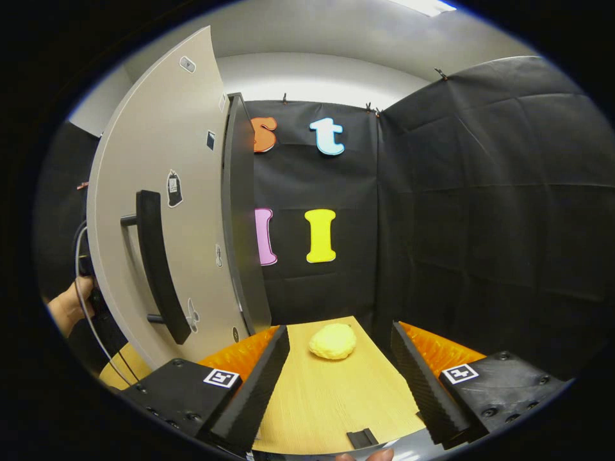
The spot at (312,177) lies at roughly 104.9 cm from the camera.
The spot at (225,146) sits 42.6 cm from the camera.
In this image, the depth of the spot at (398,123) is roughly 92.5 cm.
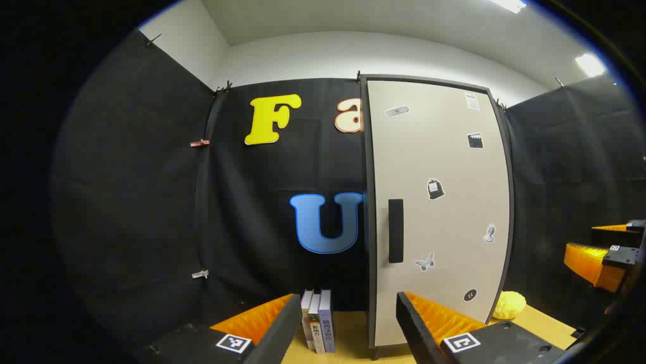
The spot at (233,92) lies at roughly 103.0 cm from the camera.
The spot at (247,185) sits 94.1 cm from the camera.
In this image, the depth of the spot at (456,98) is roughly 42.1 cm.
